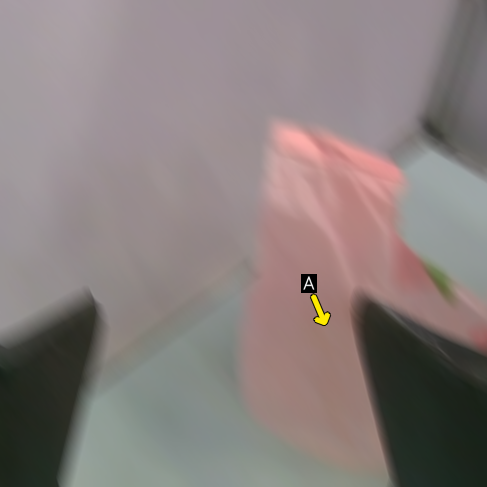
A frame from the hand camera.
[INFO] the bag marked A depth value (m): 0.171
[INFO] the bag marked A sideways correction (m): right: 0.038
